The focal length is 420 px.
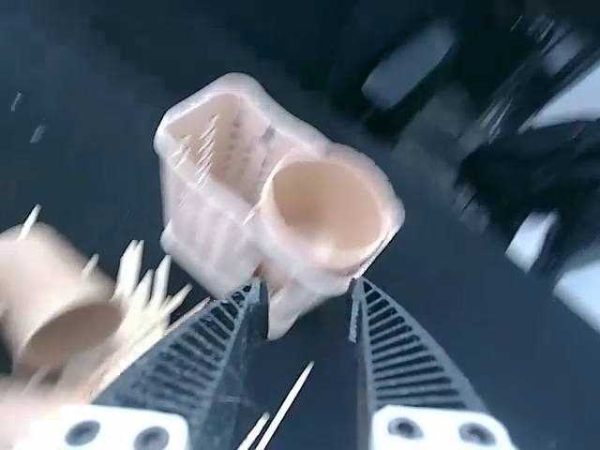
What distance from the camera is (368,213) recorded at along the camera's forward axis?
0.900ft

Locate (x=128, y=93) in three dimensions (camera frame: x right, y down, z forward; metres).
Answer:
(-0.158, -0.120, 0.407)

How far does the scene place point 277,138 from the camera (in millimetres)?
324

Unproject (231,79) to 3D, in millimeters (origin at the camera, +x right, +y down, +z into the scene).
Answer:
(-67, -147, 449)

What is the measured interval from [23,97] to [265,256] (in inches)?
11.08

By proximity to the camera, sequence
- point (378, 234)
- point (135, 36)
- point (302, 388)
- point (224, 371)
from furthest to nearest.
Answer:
point (135, 36) > point (302, 388) > point (378, 234) > point (224, 371)

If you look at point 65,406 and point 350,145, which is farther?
point 350,145

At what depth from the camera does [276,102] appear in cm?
45.6

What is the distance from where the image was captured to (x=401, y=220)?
0.43 metres

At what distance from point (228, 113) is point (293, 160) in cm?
8.6

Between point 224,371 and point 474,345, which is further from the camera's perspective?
point 474,345

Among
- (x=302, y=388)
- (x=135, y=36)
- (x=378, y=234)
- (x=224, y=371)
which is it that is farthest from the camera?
(x=135, y=36)

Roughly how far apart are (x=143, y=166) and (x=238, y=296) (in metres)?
0.30

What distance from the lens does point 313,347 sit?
0.36 m

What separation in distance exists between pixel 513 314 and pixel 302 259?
0.29 m

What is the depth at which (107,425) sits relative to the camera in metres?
0.07

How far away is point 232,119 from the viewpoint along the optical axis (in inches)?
13.11

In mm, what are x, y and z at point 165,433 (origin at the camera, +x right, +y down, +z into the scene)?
(-22, 37, 74)

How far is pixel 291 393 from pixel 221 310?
0.26 m

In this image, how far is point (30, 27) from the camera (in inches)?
16.22

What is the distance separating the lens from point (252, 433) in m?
0.33

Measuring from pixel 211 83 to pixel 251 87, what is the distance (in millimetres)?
43

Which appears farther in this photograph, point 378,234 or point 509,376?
point 509,376
